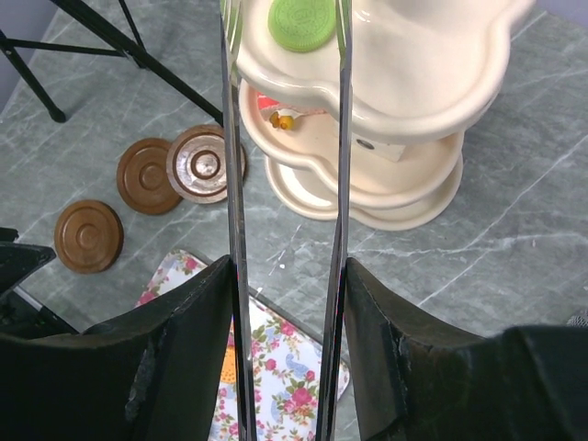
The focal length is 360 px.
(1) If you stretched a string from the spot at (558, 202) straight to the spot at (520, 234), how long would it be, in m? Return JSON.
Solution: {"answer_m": 0.058}
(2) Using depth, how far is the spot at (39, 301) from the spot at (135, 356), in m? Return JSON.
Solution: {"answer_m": 0.625}
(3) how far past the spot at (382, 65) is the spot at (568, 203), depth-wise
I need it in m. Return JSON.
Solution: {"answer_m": 0.209}
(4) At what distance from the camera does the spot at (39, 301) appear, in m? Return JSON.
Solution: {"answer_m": 0.551}
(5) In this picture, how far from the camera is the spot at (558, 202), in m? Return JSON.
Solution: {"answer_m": 0.433}
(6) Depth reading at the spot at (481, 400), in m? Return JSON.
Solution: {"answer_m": 0.039}
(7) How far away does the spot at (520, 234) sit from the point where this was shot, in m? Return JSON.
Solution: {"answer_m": 0.439}
